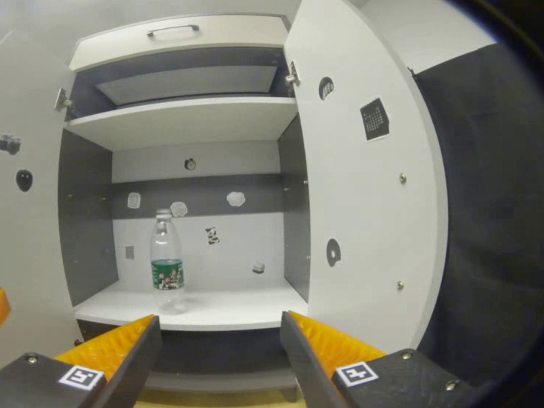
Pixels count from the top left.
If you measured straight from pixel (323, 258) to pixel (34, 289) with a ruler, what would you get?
~471 millimetres
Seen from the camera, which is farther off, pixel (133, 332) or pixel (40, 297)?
Pixel (40, 297)
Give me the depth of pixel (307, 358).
~90 millimetres
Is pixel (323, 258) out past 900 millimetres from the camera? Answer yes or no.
No
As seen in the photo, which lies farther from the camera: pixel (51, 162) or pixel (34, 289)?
Pixel (51, 162)
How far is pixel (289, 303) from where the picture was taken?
~449 millimetres
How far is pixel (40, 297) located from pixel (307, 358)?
~402 millimetres
